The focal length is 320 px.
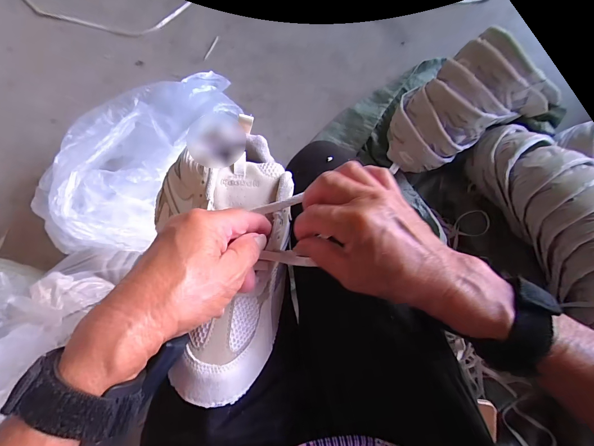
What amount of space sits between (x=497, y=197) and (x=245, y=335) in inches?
21.85

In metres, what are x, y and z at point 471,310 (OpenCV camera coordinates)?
(0.111, 0.055, 0.200)

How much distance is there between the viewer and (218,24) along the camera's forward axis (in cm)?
77.5

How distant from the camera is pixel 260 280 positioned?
0.893ft

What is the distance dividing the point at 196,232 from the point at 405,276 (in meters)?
0.138

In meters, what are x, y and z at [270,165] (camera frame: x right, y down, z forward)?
(-0.025, -0.055, 0.299)

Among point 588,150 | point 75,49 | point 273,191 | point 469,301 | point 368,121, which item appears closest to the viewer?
point 469,301

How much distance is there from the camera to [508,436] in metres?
0.570

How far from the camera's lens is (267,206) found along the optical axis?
0.276 metres

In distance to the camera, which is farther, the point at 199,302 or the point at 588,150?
the point at 588,150

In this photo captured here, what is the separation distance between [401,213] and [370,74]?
24.73 inches

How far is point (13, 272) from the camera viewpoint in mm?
523

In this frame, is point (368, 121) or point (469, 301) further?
point (368, 121)

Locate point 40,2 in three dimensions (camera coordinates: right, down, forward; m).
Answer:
(-0.653, -0.560, 0.803)

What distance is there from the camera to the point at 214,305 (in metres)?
0.194

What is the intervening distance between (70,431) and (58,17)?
1.027m

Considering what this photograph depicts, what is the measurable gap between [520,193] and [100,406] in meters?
0.681

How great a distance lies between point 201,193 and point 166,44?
2.304 ft

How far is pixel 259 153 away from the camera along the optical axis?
1.092ft

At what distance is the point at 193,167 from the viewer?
28.5cm

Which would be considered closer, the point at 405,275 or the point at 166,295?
the point at 166,295

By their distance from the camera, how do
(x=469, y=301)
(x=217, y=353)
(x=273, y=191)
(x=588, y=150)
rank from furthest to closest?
(x=588, y=150)
(x=273, y=191)
(x=217, y=353)
(x=469, y=301)

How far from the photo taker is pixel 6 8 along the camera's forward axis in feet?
2.606
